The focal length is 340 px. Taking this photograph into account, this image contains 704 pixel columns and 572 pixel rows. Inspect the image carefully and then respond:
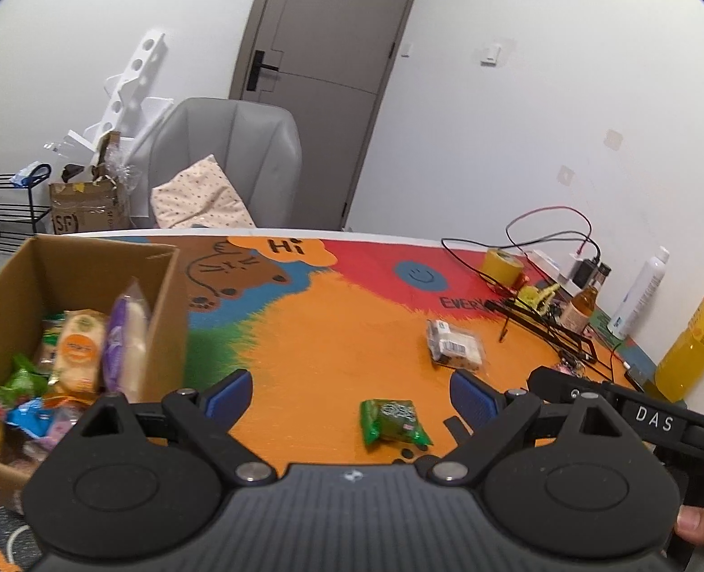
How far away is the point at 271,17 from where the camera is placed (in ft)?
4.423

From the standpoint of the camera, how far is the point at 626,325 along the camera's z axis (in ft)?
1.910

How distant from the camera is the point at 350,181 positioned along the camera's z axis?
214.8cm

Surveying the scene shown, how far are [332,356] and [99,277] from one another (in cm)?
24.5

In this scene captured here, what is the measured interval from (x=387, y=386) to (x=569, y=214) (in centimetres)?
86.7

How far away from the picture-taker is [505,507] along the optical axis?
0.045m

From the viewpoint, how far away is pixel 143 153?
1453mm

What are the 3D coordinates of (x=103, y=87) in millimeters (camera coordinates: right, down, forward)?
(-1311, -1065, 1175)

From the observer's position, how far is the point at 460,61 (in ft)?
4.002

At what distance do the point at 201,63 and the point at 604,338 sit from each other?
6.709 feet

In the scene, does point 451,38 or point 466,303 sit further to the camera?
point 451,38

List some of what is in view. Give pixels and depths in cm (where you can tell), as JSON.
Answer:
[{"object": "small green snack packet", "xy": [393, 419], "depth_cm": 25.5}, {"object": "open cardboard box", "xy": [167, 303], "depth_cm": 20.7}, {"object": "orange-drink bottle", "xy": [687, 348]}, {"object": "grey chair", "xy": [230, 157], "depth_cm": 98.4}, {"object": "white spray bottle", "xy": [639, 291], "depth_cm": 55.0}]

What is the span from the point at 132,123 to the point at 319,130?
3.620ft

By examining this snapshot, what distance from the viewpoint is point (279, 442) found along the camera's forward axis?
0.806ft

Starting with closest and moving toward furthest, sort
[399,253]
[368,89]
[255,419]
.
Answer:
[255,419]
[399,253]
[368,89]

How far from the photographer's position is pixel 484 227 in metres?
1.178

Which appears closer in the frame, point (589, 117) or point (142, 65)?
point (589, 117)

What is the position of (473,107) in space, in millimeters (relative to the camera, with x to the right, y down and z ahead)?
(500, -739, 1187)
